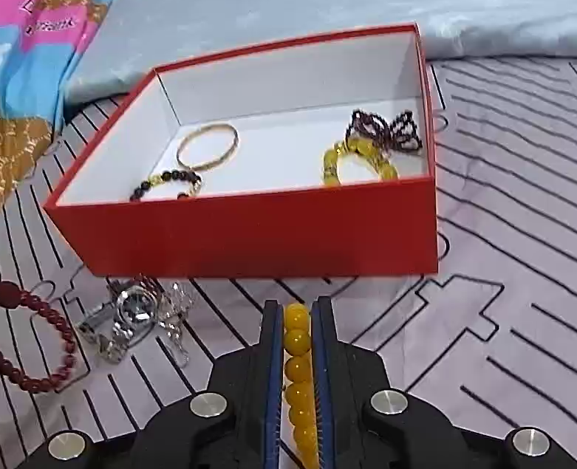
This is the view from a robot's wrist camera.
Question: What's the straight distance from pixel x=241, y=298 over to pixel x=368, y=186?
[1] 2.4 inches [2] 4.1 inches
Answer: [2] 4.1 inches

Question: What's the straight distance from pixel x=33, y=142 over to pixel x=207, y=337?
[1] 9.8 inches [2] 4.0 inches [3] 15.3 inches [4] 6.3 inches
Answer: [3] 15.3 inches

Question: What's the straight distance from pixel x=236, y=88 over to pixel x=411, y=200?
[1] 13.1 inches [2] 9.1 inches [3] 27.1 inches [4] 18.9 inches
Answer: [2] 9.1 inches

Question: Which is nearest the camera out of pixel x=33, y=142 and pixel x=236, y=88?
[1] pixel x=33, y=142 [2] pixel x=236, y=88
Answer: [2] pixel x=236, y=88

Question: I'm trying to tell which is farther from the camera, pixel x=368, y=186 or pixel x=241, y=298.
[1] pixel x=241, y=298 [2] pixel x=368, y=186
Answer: [1] pixel x=241, y=298

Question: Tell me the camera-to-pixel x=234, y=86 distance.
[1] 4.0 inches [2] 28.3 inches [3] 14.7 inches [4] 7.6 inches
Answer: [3] 14.7 inches

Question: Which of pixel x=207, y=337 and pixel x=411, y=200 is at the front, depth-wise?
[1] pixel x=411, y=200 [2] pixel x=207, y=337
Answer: [1] pixel x=411, y=200

